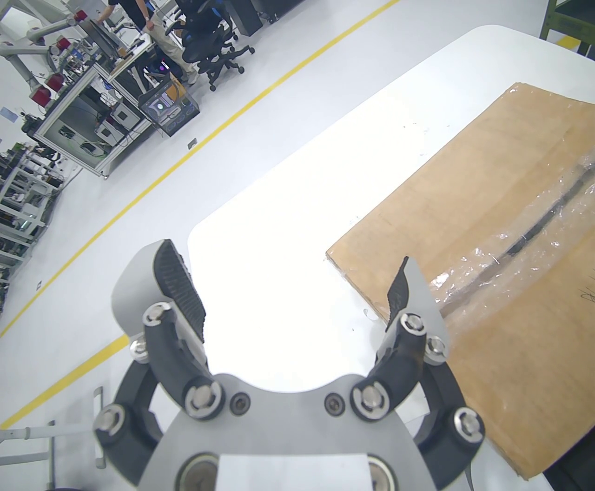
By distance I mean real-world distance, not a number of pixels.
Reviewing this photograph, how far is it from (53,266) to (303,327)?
3769 millimetres

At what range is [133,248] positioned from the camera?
1926 mm

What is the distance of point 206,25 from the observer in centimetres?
225.7

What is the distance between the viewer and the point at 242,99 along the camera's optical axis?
2161 millimetres

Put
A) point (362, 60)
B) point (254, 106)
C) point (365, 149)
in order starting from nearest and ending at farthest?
point (365, 149) → point (362, 60) → point (254, 106)

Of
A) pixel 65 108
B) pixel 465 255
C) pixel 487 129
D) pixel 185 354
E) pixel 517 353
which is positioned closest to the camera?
pixel 185 354

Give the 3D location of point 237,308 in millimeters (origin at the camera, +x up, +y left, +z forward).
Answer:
(-129, 110, 476)

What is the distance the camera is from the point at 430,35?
4.744 feet

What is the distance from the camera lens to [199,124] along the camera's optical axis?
7.705 ft

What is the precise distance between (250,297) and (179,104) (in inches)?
111.14

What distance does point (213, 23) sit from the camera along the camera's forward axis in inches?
89.45

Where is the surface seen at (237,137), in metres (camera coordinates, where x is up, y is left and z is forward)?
(0.963, 0.452, 1.921)

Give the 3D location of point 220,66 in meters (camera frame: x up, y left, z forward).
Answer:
(2.129, 0.805, 2.508)

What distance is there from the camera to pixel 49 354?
1894 millimetres

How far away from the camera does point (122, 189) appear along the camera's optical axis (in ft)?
8.348

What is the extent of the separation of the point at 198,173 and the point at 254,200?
5.330 ft

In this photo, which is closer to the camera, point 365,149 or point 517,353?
point 517,353

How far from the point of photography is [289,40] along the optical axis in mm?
2302

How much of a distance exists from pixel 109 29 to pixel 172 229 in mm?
2890

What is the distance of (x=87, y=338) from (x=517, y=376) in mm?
2478

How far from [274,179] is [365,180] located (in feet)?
0.766

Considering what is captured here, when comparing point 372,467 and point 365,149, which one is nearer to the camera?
point 372,467

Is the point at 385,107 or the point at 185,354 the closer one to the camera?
the point at 185,354
